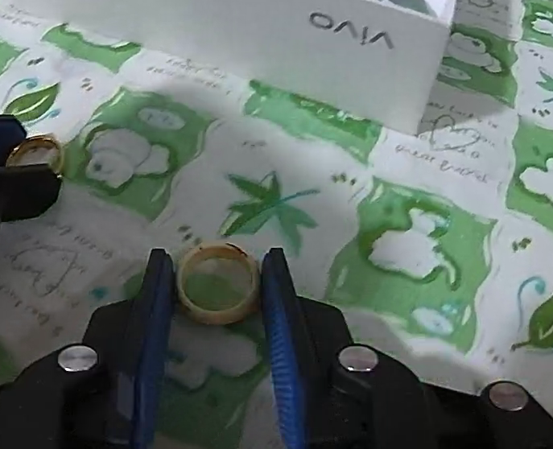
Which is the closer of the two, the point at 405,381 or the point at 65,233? point at 405,381
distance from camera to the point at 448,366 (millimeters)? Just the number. 119
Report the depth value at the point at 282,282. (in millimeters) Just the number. 110
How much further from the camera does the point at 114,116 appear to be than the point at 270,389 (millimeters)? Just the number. 42
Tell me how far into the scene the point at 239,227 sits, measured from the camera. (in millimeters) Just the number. 138
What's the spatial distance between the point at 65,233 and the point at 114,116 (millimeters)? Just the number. 47
